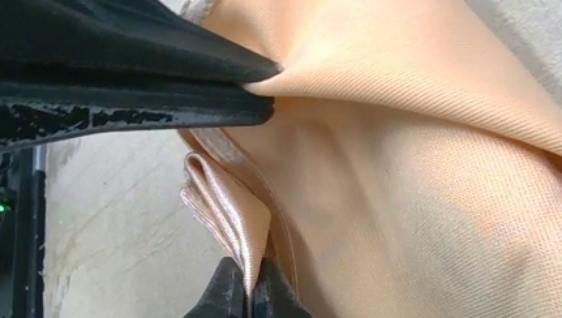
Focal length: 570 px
How far does the camera sit from the surface at (127, 262), in inches? No need to be exact. Leave out the unit.
10
Which is nearest the camera out of the surface at (151, 145) and the surface at (305, 76)?
surface at (305, 76)
Say which is more distant from the camera: the surface at (114, 153) or the surface at (22, 86).
surface at (114, 153)
what depth is the surface at (324, 72) at
Answer in inches. No need to be exact. Leave out the unit.
5
Measure how far the surface at (168, 84) and the surface at (151, 145) are from each other. Answer in inches. No need to be exact. Leave out the unit.
6
